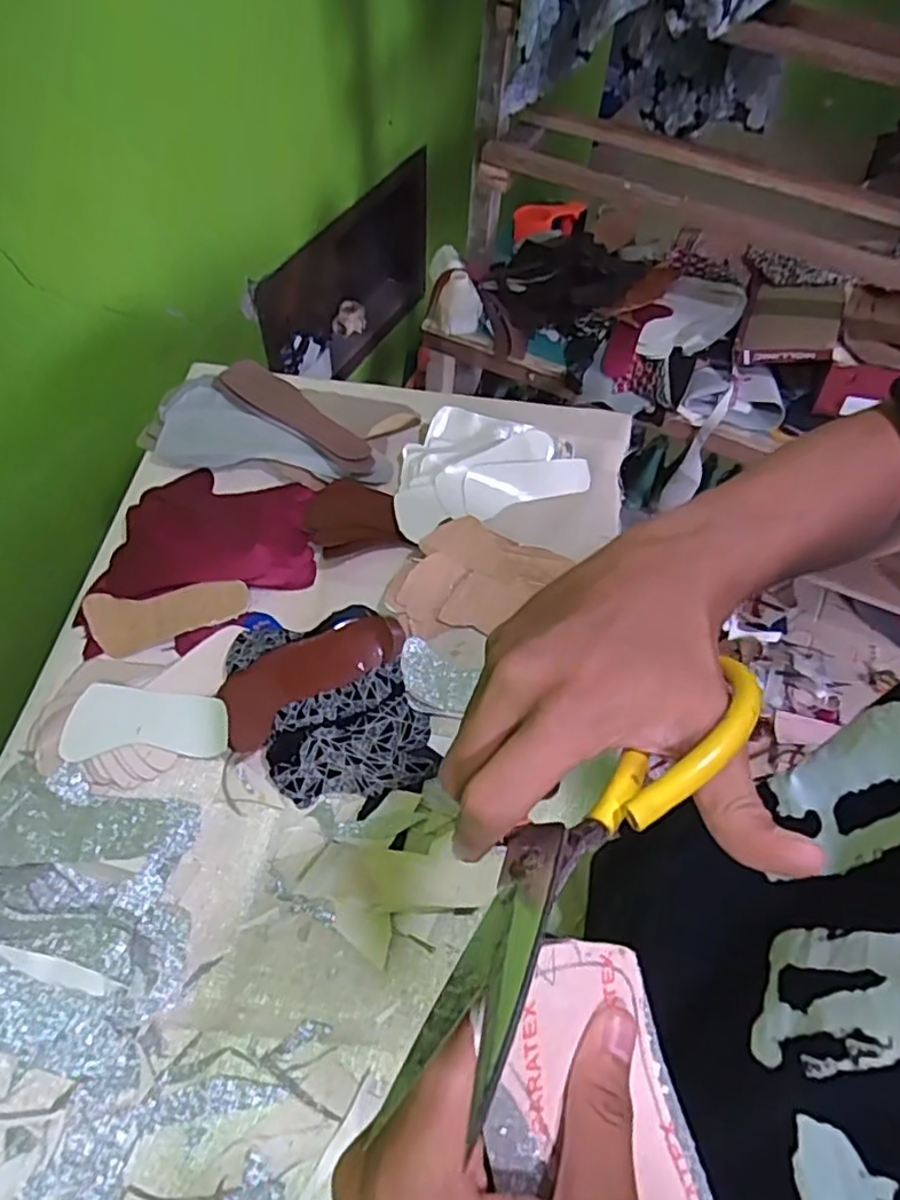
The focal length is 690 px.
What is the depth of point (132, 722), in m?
0.668
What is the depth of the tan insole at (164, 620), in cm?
74.3
